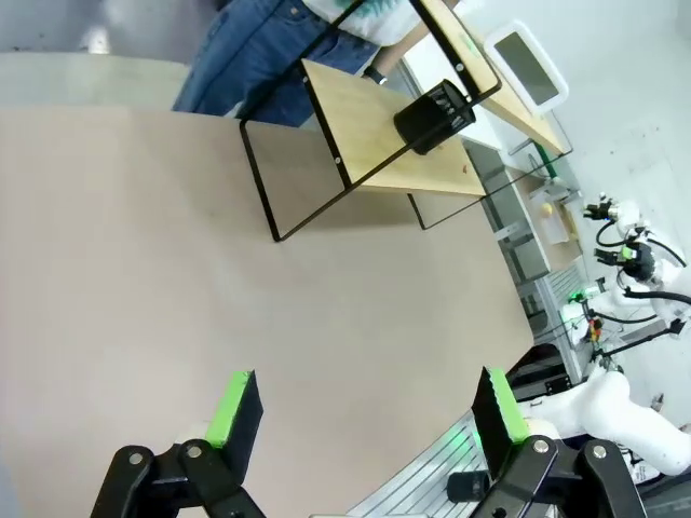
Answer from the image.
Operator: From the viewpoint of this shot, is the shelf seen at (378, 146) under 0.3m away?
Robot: No
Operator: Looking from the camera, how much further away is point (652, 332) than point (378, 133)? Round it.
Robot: Close to 1.43m.
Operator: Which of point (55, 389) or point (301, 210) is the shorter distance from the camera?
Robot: I'd say point (55, 389).
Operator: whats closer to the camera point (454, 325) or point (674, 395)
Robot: Point (454, 325) is closest.
